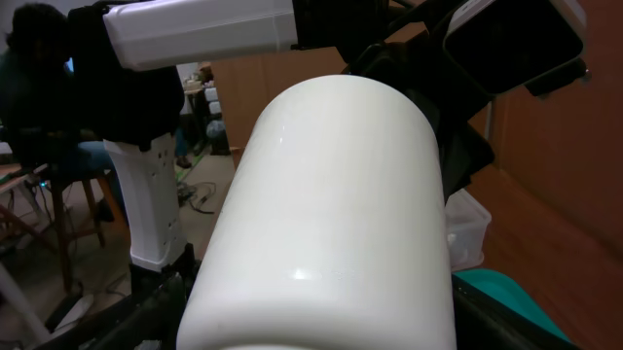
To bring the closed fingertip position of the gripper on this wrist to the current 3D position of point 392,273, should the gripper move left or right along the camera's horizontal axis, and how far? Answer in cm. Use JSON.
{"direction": "right", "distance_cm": 1.7}

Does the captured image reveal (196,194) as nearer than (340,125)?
No

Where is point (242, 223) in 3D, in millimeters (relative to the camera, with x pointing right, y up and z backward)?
(-15, -11, -71)

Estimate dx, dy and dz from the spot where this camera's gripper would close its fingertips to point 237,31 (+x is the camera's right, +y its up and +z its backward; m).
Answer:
(-0.058, 0.150, -0.161)

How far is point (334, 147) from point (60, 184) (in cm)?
173.9

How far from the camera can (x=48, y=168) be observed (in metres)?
1.327

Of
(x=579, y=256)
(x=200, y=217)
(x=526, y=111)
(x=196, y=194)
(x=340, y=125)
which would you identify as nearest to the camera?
(x=340, y=125)

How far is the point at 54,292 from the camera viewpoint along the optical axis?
5.513 feet

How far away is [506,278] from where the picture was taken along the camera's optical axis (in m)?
0.518

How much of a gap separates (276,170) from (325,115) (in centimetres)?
2.0

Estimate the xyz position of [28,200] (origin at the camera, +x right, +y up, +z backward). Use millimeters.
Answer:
(-1860, -181, -2078)

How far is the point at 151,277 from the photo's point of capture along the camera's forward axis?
44.2 cm

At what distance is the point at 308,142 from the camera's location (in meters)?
0.078

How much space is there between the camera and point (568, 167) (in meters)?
0.646

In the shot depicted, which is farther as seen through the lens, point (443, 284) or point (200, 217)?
point (200, 217)

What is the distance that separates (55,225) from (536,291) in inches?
78.57

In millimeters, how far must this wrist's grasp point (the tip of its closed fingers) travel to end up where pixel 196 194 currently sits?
2638

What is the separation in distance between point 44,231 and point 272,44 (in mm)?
2464

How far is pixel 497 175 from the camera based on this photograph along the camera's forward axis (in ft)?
2.816

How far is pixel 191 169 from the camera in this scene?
3033mm

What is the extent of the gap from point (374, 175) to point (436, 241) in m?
0.022

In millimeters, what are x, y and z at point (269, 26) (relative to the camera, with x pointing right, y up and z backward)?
(-31, 115, -246)

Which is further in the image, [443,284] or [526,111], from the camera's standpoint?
[526,111]

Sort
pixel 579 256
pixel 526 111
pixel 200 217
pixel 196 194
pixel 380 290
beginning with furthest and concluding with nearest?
pixel 196 194 > pixel 200 217 > pixel 526 111 > pixel 579 256 > pixel 380 290

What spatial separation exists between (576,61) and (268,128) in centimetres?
13.1

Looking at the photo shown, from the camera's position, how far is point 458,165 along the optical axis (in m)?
0.147

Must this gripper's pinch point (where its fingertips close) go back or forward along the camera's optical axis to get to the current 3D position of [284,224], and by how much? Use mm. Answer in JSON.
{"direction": "back", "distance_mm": 29}
